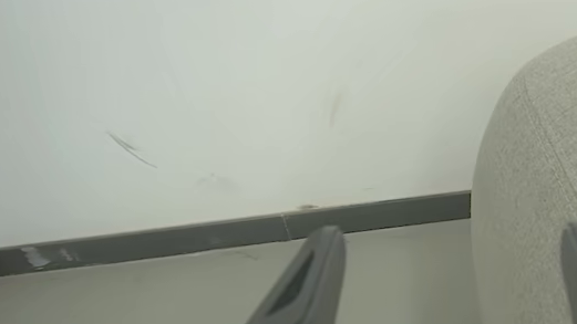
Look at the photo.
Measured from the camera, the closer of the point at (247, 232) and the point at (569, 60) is the point at (569, 60).
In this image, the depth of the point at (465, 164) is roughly 71.9 cm.
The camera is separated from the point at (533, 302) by 23.8 cm.
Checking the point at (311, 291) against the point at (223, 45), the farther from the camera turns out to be the point at (223, 45).
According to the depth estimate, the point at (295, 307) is 8.9 cm from the camera.
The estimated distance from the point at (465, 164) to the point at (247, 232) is 32.8 cm.
